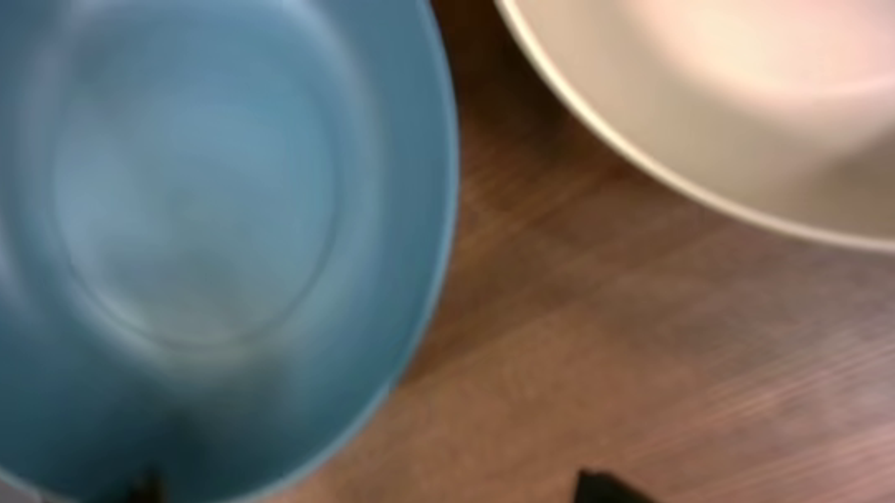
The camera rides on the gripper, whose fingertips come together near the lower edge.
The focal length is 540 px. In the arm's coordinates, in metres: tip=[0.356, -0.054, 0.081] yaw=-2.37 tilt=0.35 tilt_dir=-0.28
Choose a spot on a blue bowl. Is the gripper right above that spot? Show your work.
Blue bowl: pixel (159, 171)
Where the gripper would land: (433, 366)
Offset right in the image ≈ -0.102 m
Offset up in the image ≈ 0.067 m
Image right, in the arm's axes = (cos(yaw), sin(yaw)) = (cos(-2.37), sin(-2.37)) = (-0.717, -0.697)
Image up, in the arm's axes = (-sin(yaw), cos(yaw)) = (0.697, -0.717)
Move = offset right × image right + offset up × image up = -0.102 × (-0.717, -0.697) + 0.067 × (0.697, -0.717) = (0.120, 0.023) m
Target = tip + move = (0.356, -0.054) + (0.120, 0.023) = (0.476, -0.031) m
Length of the move = √(0.120² + 0.023²) = 0.122 m
Lined up (within 0.02 m)? 0.122 ≥ 0.02, so no
